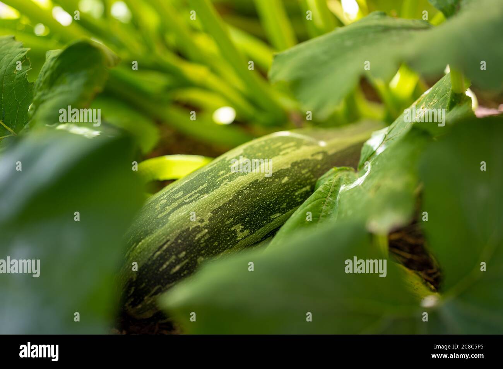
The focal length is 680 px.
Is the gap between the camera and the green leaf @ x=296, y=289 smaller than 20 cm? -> no
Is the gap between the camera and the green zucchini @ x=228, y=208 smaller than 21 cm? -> no
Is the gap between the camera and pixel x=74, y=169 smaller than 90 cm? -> yes
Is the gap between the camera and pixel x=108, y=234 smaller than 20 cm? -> no
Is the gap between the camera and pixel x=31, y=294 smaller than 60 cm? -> yes
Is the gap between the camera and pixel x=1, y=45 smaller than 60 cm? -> yes
